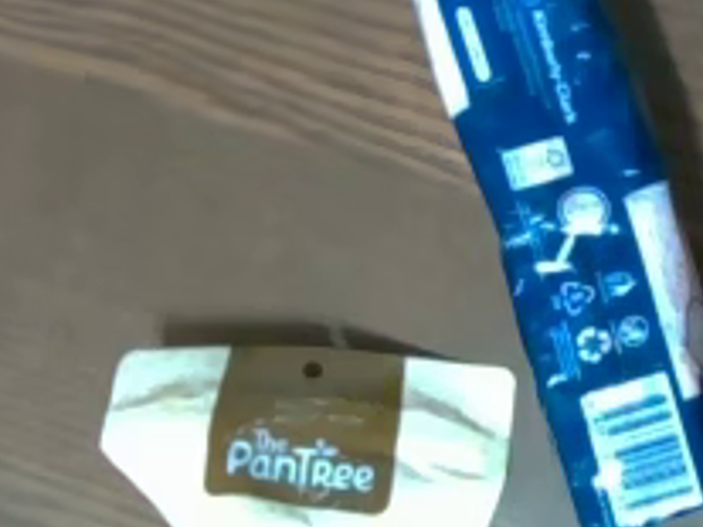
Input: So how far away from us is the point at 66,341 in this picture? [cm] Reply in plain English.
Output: The point at 66,341 sits 50.7 centimetres from the camera.
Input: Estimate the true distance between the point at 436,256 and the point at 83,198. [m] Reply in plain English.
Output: The 3D distance between the point at 436,256 and the point at 83,198 comes to 0.159 metres.
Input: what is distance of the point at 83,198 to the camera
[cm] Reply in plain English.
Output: The estimated depth of the point at 83,198 from the camera is 51.3 centimetres.
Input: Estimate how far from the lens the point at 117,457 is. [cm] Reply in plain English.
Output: The camera sees the point at 117,457 at a depth of 44.5 centimetres.
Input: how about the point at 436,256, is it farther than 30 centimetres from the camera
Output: yep
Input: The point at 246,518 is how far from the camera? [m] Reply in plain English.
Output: The point at 246,518 appears at a camera distance of 0.417 metres.
